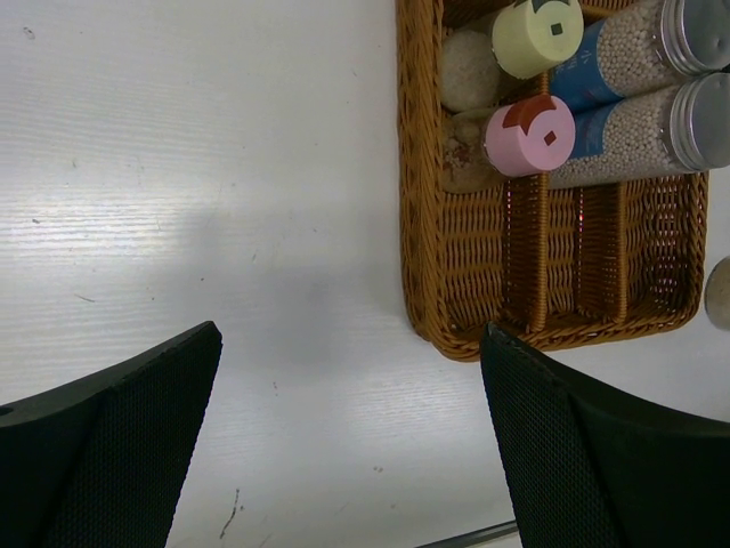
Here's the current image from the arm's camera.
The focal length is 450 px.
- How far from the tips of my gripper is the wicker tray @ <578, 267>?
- 34.9 centimetres.
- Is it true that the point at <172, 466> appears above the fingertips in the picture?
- Nope.
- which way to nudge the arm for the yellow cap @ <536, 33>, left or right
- Right.
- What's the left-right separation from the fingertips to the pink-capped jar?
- Right by 8.9 centimetres.
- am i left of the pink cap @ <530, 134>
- Yep.
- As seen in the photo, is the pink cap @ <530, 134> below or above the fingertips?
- Above.
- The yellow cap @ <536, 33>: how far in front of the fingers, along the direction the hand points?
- 20.4 centimetres.
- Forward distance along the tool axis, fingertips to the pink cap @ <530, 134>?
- 16.0 centimetres.
